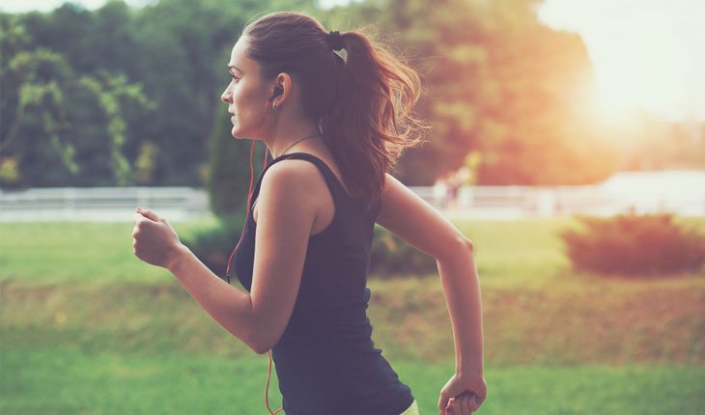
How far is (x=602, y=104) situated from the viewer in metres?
38.1

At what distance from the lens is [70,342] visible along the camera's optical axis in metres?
9.54

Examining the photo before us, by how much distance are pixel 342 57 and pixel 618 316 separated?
8521mm

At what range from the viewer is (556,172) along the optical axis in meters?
37.1

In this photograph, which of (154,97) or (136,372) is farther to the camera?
(154,97)

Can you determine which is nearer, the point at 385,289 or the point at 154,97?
the point at 385,289

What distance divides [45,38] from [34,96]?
24510 mm

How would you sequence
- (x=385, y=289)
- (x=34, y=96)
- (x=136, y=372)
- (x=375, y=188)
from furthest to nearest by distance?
(x=385, y=289) → (x=136, y=372) → (x=34, y=96) → (x=375, y=188)

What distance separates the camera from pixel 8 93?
23.3ft

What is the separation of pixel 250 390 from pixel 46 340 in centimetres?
326

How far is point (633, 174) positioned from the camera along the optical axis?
2000 inches

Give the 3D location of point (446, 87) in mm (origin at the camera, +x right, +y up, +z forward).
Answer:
(3955, 5050, 33312)

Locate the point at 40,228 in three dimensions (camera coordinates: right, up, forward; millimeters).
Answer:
(-6949, -462, 17641)

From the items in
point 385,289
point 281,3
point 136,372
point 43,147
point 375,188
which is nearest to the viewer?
point 375,188

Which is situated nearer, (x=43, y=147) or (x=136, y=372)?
(x=136, y=372)

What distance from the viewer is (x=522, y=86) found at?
3531 cm

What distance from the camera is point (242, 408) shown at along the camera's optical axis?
719 centimetres

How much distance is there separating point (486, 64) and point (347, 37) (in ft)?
110

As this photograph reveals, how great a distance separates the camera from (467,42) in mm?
34062

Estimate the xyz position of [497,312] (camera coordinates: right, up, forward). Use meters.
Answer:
(1.77, -1.28, 9.67)

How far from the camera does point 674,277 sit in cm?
1077

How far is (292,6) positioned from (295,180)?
29.2m

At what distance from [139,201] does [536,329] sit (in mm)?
16830
